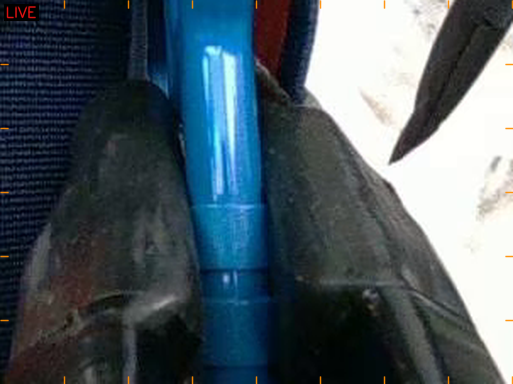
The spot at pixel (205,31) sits 70mm from the camera.
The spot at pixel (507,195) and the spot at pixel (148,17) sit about 958mm from each other.
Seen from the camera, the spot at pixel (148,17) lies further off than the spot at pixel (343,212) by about 40mm.
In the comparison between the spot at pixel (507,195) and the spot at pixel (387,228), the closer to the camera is the spot at pixel (387,228).
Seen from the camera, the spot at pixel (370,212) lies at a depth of 66mm.
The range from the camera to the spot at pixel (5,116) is 94mm.
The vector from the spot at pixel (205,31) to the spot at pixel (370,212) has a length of 24mm.
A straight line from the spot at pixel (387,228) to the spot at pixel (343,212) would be 4mm long.
